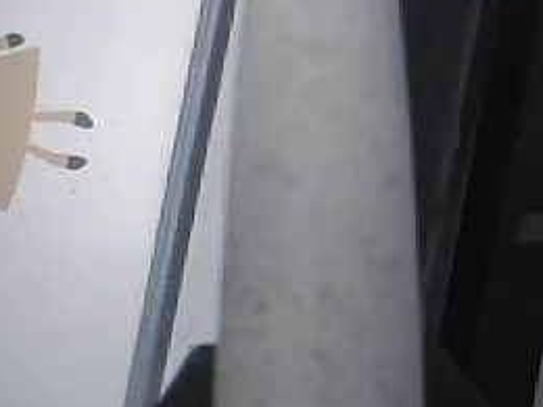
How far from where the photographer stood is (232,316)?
0.304 feet

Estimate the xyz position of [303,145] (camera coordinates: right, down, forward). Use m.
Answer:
(0.003, -0.005, 0.092)

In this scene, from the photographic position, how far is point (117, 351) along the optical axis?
380mm

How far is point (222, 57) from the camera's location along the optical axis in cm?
37.8

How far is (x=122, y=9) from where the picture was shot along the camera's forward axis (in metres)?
0.376

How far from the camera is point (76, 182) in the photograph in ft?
1.245

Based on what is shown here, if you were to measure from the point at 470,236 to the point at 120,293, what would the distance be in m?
0.167

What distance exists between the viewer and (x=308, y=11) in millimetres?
95

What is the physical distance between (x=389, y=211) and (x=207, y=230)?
292 millimetres

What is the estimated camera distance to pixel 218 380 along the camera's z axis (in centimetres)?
9.4

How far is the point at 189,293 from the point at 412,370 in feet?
0.964

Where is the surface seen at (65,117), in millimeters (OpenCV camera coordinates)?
(-75, -31, 379)

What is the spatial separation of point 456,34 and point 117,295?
15.5 centimetres

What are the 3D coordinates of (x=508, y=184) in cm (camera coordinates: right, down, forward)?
(5.7, -0.5, 24.5)

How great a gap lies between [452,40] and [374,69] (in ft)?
0.906

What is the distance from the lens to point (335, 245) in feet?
0.293

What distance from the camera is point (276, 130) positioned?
9.3cm
